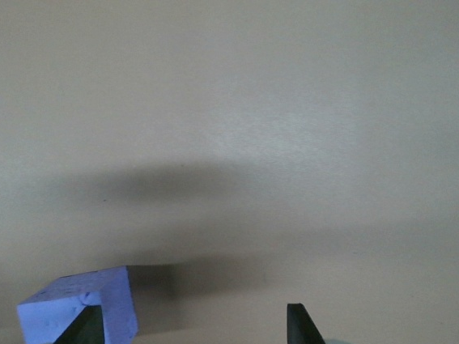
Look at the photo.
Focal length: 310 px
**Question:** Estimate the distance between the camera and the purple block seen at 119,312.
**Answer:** 0.249 metres

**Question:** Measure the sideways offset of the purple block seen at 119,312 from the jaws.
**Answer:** left by 0.066 metres

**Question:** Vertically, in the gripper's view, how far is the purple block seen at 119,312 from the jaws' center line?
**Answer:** down by 0.043 metres

